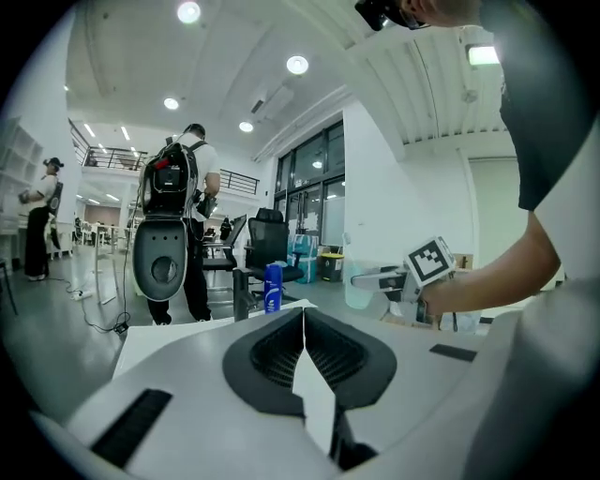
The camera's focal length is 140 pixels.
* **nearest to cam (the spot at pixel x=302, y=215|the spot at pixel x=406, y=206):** The spot at pixel x=406, y=206
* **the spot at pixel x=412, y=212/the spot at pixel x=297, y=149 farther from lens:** The spot at pixel x=297, y=149
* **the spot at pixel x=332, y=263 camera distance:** 2.65 metres
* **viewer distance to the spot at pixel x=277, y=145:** 5.05 metres
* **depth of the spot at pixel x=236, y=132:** 4.71 metres
